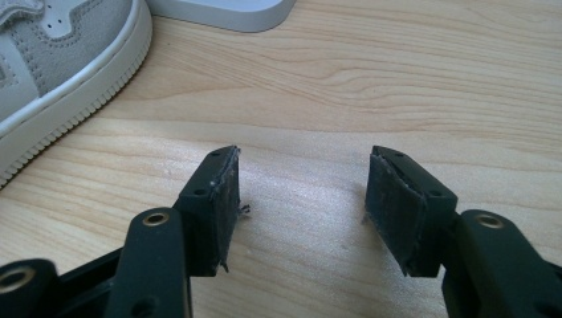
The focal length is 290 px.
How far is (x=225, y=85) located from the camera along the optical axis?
141mm

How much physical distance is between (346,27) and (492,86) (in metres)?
0.079

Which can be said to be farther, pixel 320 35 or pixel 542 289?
pixel 320 35

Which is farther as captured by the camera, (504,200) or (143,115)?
(143,115)

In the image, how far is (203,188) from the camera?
2.64 inches

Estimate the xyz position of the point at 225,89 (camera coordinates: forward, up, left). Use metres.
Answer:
(0.139, 0.033, 0.026)

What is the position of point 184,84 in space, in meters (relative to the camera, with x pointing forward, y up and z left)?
(0.142, 0.037, 0.047)

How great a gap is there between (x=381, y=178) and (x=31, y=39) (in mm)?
135

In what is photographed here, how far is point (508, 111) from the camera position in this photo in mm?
127

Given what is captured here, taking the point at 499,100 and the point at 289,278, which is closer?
the point at 289,278

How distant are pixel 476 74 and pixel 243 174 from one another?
0.401 feet

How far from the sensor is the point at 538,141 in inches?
4.70

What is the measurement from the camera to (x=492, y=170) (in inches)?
4.47

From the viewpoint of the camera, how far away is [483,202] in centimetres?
10.7

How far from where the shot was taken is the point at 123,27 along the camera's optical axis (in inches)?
5.26

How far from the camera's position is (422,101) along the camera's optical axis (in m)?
0.132

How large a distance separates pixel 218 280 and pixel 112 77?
10.3cm

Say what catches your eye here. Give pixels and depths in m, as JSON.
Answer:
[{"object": "white two-level shelf", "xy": [225, 13], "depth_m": 0.155}]
